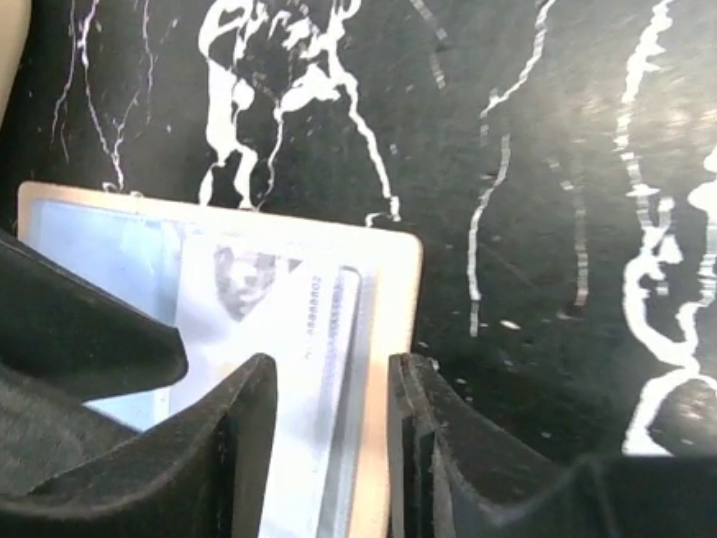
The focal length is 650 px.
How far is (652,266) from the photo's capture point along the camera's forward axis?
6.20 inches

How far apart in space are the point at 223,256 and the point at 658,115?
126mm

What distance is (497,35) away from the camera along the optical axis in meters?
0.169

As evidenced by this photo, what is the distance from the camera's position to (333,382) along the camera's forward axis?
0.608 ft

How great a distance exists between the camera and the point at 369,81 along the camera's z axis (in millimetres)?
185

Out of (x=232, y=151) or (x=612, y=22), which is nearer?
(x=612, y=22)

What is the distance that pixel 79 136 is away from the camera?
0.233 meters

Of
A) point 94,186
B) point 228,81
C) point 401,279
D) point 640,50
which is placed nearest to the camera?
point 640,50

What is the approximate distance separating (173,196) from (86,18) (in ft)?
0.234

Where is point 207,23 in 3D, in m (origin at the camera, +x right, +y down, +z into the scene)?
(-0.048, -0.077, 0.206)

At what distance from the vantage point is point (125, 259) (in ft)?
0.708

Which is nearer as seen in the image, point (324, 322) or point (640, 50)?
point (640, 50)

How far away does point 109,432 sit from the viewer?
109 millimetres

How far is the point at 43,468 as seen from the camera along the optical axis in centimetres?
10.5

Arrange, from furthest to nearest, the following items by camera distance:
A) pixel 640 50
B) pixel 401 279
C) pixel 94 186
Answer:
1. pixel 94 186
2. pixel 401 279
3. pixel 640 50

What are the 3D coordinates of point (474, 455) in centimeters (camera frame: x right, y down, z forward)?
(1.5, 2.4, 8.4)

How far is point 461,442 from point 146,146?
170mm

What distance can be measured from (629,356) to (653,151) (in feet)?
0.167

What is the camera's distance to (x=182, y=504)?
7.4cm

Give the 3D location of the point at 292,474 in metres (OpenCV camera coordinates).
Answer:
(-0.020, 0.062, 0.193)

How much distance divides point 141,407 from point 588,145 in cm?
16.4

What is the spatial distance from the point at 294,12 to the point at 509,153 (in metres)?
0.078
